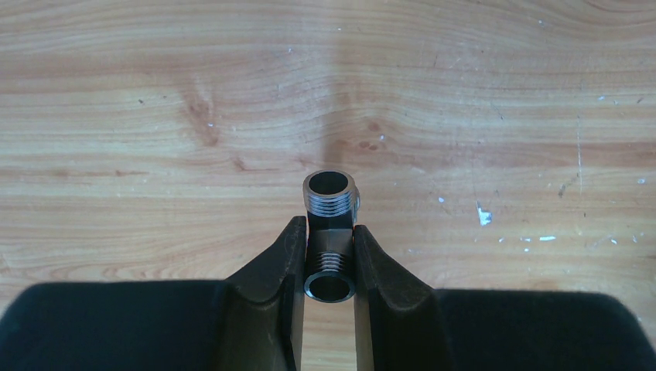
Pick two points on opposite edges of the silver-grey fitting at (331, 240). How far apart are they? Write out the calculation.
Physical span ~ 5.2 cm
Edges: (331, 170), (331, 302)
Apparent span = 302 - 170 = 132 px
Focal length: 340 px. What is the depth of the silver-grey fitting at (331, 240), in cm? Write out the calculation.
Distance from the camera = focal length * physical span / apparent span = 340 * 5.2 / 132 = 13.4 cm
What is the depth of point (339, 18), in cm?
15.0
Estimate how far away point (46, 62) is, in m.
0.171
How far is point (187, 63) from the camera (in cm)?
16.5
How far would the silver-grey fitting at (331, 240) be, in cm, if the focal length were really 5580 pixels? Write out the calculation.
Distance from the camera = focal length * physical span / apparent span = 5580 * 5.2 / 132 = 219.8 cm
